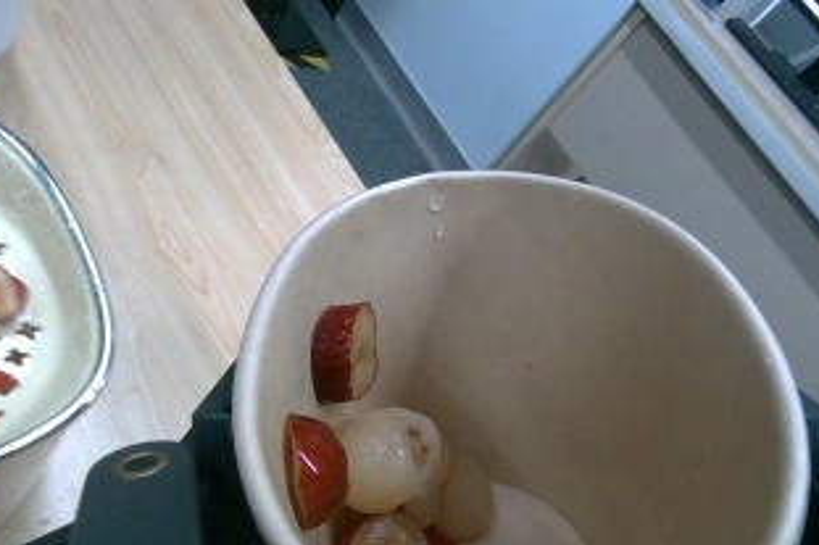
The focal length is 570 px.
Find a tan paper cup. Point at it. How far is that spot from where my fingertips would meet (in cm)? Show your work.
Where the fingertips would meet: pixel (480, 349), depth ≈ 11.2 cm
Tan paper cup: pixel (578, 346), depth ≈ 12.1 cm
Ahead = object depth - fingertip depth = 12.1 - 11.2 = 0.9 cm
Right of the fingertips ≈ 2.1 cm
Down from the fingertips ≈ 0.0 cm
Straight-line distance = √(ahead² + right² + down²) = √(0.9² + 2.1² + 0.0²) = 2.3 cm
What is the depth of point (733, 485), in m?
0.078
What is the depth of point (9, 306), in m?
0.200
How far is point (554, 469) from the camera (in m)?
0.142
